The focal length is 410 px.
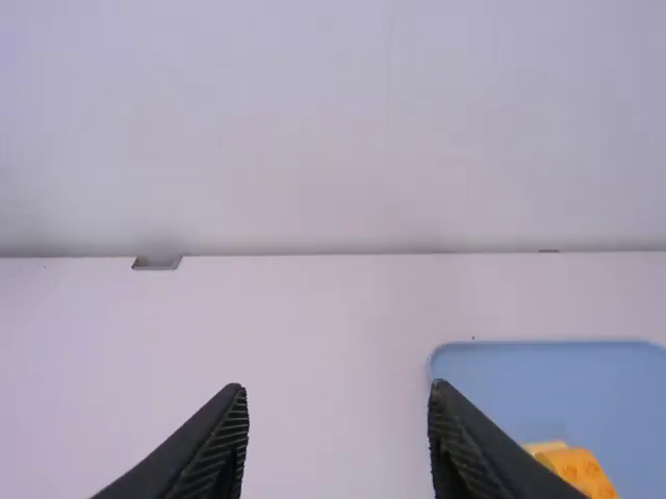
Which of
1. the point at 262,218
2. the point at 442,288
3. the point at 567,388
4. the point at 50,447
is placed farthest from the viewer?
the point at 262,218

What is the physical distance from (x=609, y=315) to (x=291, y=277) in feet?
1.315

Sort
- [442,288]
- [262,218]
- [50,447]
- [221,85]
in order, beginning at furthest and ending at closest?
[262,218]
[442,288]
[221,85]
[50,447]

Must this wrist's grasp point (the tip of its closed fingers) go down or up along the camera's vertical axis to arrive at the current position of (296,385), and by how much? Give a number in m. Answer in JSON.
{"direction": "down", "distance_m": 0.099}

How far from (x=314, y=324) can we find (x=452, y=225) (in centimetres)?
25.2

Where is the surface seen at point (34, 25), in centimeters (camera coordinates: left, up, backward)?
(31.8, 24.4, -43.1)

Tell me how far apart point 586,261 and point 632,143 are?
0.547 feet

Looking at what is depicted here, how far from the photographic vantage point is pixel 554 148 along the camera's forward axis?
0.518 meters

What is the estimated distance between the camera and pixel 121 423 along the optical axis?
381 millimetres

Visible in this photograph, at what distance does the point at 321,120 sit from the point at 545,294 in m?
0.363

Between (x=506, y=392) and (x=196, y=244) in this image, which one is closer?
(x=506, y=392)

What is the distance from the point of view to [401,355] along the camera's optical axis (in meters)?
0.448

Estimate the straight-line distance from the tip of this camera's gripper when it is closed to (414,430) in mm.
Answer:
318

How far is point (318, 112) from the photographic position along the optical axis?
489mm

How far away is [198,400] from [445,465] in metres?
0.370

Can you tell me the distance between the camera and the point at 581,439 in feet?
1.202

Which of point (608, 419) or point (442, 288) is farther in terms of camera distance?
point (442, 288)

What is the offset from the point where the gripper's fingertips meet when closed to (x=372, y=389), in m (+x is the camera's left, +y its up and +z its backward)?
(-0.037, -0.102, -0.317)

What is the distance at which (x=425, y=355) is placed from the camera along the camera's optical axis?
448 mm

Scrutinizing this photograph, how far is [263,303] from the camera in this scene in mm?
513

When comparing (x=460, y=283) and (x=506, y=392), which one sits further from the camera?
(x=460, y=283)

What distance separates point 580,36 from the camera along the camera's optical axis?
441 mm

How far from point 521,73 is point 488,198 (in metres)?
0.163

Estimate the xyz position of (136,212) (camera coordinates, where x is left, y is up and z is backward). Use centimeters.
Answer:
(27.8, 5.9, -57.2)

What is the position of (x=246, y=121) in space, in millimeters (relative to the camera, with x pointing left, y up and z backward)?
(107, 162, -495)

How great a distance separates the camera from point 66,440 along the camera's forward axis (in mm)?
367

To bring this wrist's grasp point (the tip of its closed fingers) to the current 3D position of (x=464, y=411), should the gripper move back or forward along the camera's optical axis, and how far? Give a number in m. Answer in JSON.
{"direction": "back", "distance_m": 0.020}
